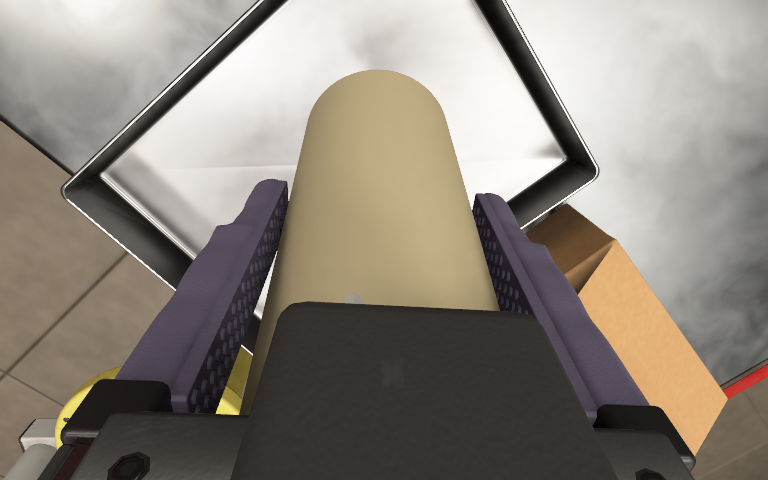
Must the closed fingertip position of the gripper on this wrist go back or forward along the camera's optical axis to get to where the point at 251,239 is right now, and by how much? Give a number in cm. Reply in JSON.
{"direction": "back", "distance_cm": 4.5}

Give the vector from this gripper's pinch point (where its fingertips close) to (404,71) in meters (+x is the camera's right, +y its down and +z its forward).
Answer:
(0.017, -0.116, 0.164)

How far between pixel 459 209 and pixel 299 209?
1.94 inches

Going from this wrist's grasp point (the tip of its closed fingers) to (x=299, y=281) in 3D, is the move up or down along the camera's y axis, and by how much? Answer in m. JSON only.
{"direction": "down", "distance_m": 0.023}

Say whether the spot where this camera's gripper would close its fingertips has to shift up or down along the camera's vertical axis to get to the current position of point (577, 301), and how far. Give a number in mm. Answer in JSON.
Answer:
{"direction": "down", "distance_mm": 28}

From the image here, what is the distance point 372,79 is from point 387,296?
0.121 meters

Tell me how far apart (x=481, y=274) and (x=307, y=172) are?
0.228 ft

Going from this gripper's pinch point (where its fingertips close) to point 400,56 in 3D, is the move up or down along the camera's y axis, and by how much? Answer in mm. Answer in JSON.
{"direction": "up", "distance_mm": 125}

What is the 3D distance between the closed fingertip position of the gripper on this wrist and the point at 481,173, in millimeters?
224

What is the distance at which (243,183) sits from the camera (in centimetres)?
36.1

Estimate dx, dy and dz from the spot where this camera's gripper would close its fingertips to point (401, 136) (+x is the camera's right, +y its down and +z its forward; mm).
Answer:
(7, -23, -19)

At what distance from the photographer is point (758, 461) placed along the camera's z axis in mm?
1842

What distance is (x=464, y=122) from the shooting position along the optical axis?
0.351 m

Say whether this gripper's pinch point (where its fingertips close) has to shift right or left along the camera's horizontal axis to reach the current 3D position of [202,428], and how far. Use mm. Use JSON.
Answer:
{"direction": "left", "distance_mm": 24}

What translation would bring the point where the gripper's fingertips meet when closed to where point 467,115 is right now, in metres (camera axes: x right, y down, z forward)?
(0.068, -0.087, 0.181)

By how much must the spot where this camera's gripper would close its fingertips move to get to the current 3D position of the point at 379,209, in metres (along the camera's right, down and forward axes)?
(0.000, 0.005, -0.051)

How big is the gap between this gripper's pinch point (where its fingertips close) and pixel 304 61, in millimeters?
206

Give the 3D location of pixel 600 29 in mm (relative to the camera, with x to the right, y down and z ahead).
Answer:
(165, -161, 331)

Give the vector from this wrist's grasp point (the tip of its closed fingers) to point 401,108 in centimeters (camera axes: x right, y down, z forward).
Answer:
(0.8, -3.7, -0.2)

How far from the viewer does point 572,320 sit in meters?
0.102
